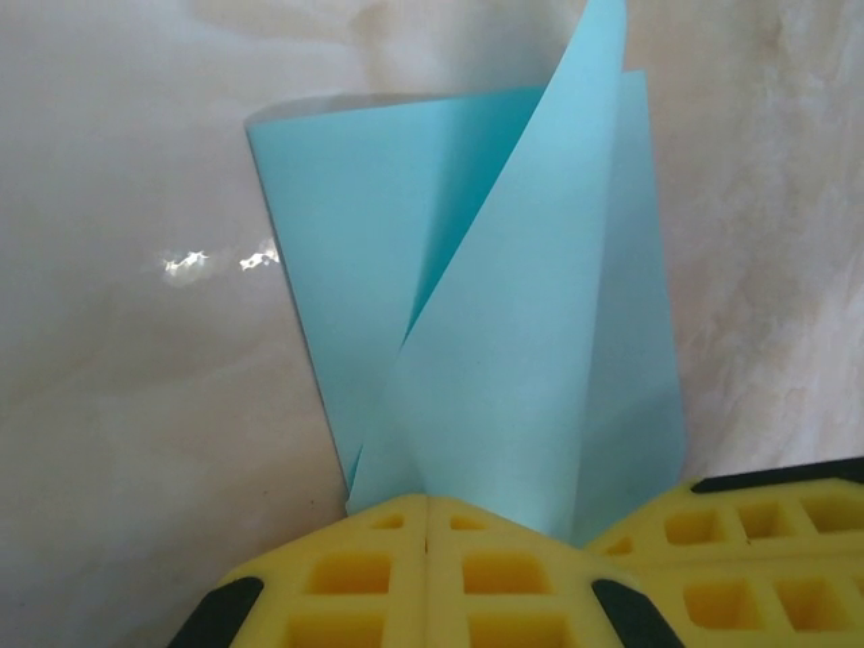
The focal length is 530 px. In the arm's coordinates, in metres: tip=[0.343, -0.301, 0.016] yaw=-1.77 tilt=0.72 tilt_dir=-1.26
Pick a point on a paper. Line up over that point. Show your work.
Paper: at (513, 338)
Spot straight below the gripper: (418, 516)
Error right in the image ≈ 0.013 m
Error up in the image ≈ 0.032 m
Image right, in the arm's axes = (cos(yaw), sin(yaw)) = (cos(-1.77), sin(-1.77)) = (-0.198, -0.980)
Image up, in the arm's axes = (-sin(yaw), cos(yaw)) = (0.980, -0.198)
Move = error right × image right + error up × image up = 0.013 × (-0.198, -0.980) + 0.032 × (0.980, -0.198) = (0.029, -0.019) m
New position = tip + move = (0.343, -0.301) + (0.029, -0.019) = (0.372, -0.320) m
Length of the move = √(0.029² + (-0.019)²) = 0.035 m
Lined up already (within 0.02 m)? 0.035 ≥ 0.02, so no
